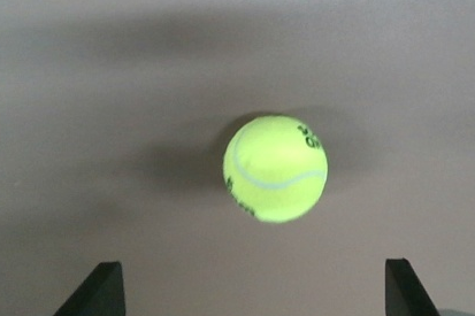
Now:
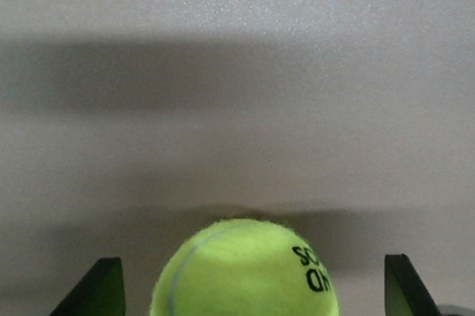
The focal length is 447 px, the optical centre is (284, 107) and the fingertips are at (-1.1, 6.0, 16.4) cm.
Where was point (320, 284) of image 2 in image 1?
[313, 143]
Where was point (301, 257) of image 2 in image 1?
[303, 131]
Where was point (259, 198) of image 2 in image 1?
[276, 104]
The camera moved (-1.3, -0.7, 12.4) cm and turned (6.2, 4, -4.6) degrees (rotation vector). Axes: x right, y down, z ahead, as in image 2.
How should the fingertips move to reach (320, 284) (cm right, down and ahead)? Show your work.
Same point in image 1: (313, 143)
Lens distortion: small
With the camera's turn undone = (313, 143) rotated by (-6.2, -4, 4.6) degrees = (277, 193)
Parallax in y = 193 - 284 = -91 px
Pixels from centre = 193 - 107 = 86 px
Depth = (focal length · move down - pixels from centre · move ahead) / parallax = (447 · (-0.7) - 86 · 12.4) / (-91) = (-312.9 - 1066.4) / (-91) = -1379.3 / (-91) = 15.2 cm
Right of the camera = (x - centre x) · depth / focal length = (320 - 284) · 15.2 / 447 = 1.2 cm
Down from the camera = (y - centre y) · depth / focal length = (284 - 107) · 15.2 / 447 = 6.0 cm
Offset = (right, down, depth) - fingertips = (1.2, 6.0, 15.2) - (-1.1, 6.0, 16.4) = (2.3, 0.0, -1.2) cm
Between the fingers? maybe
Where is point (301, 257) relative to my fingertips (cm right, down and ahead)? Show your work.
Same point in image 1: (303, 131)
Lens distortion: small
With the camera's turn undone = (303, 131) rotated by (-6.2, -4, 4.6) degrees = (268, 180)
Parallax in y = 180 - 257 = -77 px
Pixels from centre = 180 - 107 = 73 px
Depth = (focal length · move down - pixels from centre · move ahead) / parallax = (447 · (-0.7) - 73 · 12.4) / (-77) = (-312.9 - 905.2) / (-77) = -1218.1 / (-77) = 15.8 cm
Right of the camera = (x - centre x) · depth / focal length = (301 - 284) · 15.8 / 447 = 0.6 cm
Down from the camera = (y - centre y) · depth / focal length = (257 - 107) · 15.8 / 447 = 5.3 cm
Offset = (right, down, depth) - fingertips = (0.6, 5.3, 15.8) - (-1.1, 6.0, 16.4) = (1.7, -0.7, -0.6) cm
Between the fingers? yes
